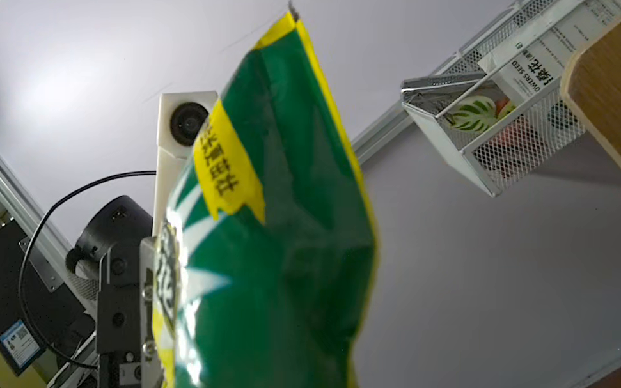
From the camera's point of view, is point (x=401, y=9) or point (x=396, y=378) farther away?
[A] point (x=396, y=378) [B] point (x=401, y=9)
A
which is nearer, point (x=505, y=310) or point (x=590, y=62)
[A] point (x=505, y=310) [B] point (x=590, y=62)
B
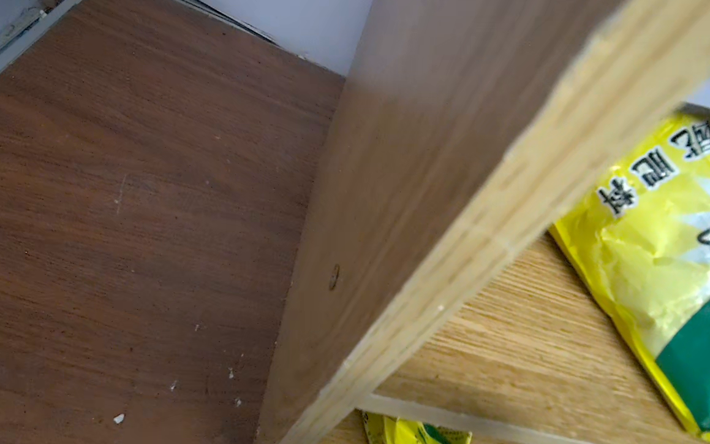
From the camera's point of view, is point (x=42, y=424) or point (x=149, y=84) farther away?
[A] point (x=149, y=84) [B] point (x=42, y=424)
A
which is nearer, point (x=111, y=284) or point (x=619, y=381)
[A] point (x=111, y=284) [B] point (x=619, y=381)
B
